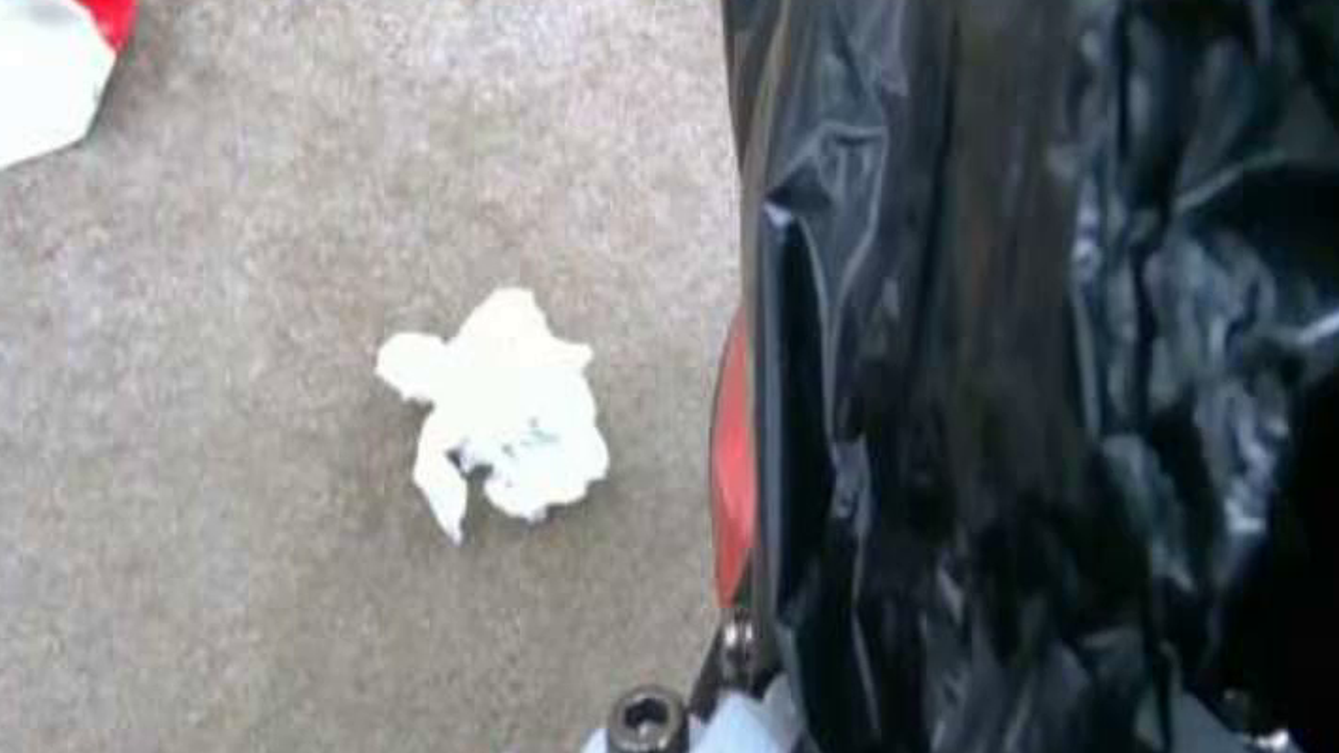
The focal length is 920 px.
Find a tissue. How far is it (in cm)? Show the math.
Pixel: (498, 405)
Edge pixels: (416, 440), (589, 381)
Size in the image = sqrt((589 - 416)^2 + (440 - 381)^2) = 183 px
Actual size: about 7.1 cm
Distance = focal length * actual size / size in the image = 920 * 7.1 / 183 = 35.7 cm
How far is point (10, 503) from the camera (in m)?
0.318
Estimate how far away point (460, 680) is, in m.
0.353
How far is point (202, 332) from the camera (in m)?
0.364
